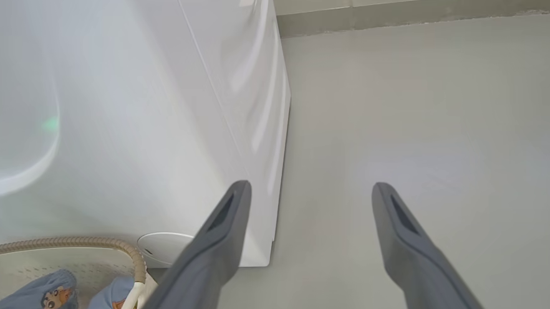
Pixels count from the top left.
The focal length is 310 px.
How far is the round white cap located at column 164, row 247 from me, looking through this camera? About 39.7 cm.
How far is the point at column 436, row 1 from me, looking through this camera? About 80.3 cm.
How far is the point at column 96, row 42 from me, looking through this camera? About 19.4 cm.
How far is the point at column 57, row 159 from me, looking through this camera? About 28.7 cm.
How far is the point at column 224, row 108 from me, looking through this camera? About 28.8 cm.
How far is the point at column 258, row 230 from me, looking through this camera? About 38.5 cm.
